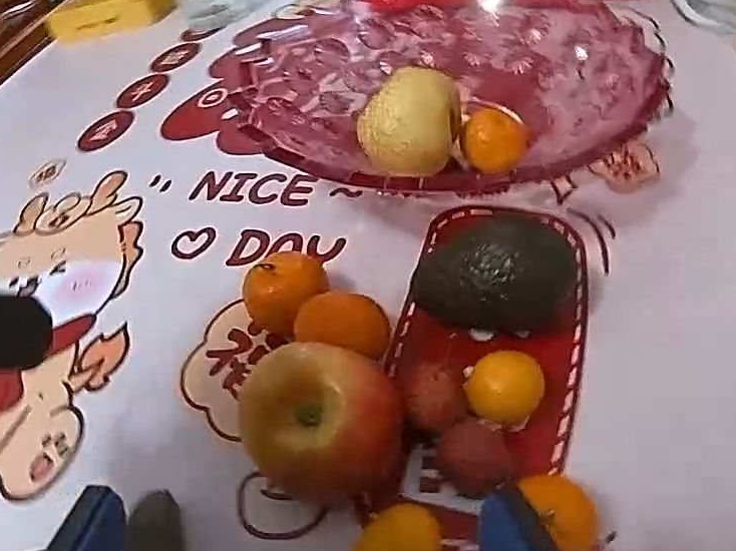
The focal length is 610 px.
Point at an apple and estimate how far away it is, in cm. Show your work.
Position in the image: (319, 410)
Endpoints: (240, 422), (402, 422)
Size in pixels = 402 - 240 = 162 px
Real size: about 6.5 cm
Depth = focal length * real size / size in pixels = 610 * 6.5 / 162 = 24.5 cm
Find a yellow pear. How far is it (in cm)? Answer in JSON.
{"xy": [408, 129], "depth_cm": 33.0}
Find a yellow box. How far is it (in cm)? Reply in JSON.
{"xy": [129, 2], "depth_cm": 67.0}
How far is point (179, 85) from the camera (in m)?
0.548
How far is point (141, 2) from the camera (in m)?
0.666
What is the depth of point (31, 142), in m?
0.561
